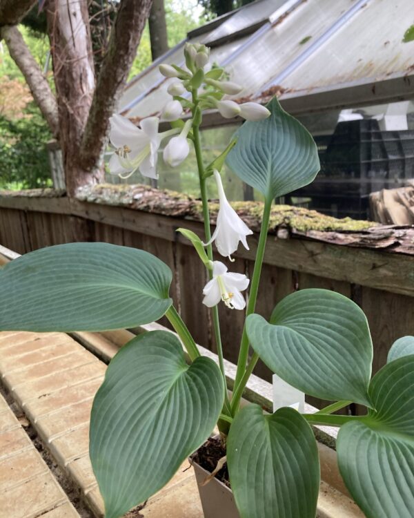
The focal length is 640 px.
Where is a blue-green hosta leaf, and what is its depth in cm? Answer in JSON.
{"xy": [317, 344], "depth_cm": 74.0}
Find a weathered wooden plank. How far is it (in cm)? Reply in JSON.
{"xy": [281, 251], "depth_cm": 142.0}
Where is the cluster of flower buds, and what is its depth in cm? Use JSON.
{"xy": [181, 92], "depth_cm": 79.9}
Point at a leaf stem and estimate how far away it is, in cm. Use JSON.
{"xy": [209, 246], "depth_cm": 85.9}
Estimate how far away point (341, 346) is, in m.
0.734
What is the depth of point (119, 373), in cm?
75.8
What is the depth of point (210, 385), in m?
0.749
